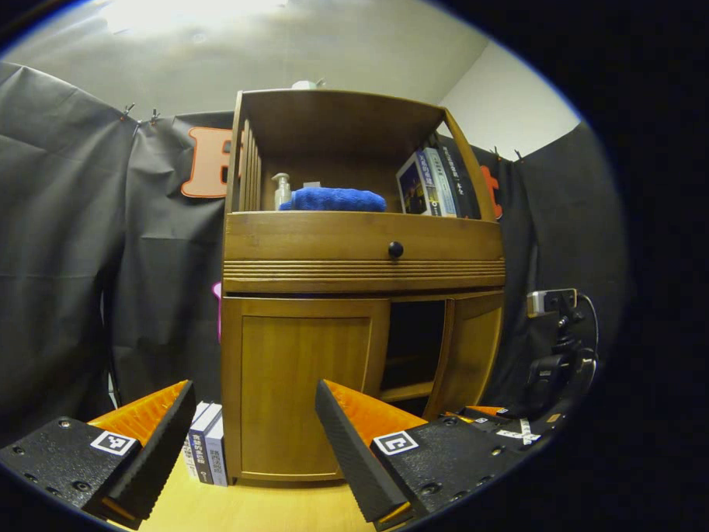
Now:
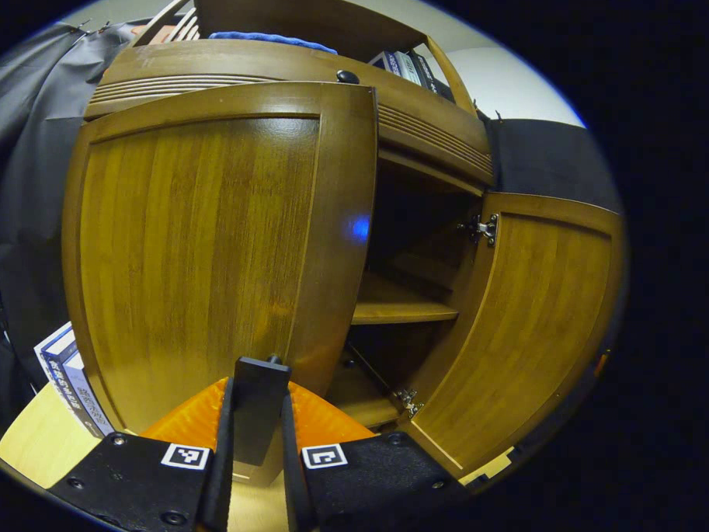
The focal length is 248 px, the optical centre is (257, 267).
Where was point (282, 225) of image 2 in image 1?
[364, 355]
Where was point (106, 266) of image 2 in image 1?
[302, 370]
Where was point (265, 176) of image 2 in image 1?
[359, 341]
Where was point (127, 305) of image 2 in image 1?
[310, 383]
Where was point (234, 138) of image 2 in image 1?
[349, 330]
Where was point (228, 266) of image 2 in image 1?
[348, 368]
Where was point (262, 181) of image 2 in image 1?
[358, 342]
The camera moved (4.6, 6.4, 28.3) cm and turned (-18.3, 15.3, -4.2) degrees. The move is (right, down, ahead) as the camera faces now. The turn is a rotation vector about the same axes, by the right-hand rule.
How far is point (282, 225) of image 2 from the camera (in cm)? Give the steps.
Same point in image 1: (364, 355)
Lens distortion: too large to triangulate
Depth ≈ 11.4 cm
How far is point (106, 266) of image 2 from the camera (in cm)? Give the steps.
Same point in image 1: (302, 370)
Lens distortion: too large to triangulate
Depth ≈ 12.4 cm
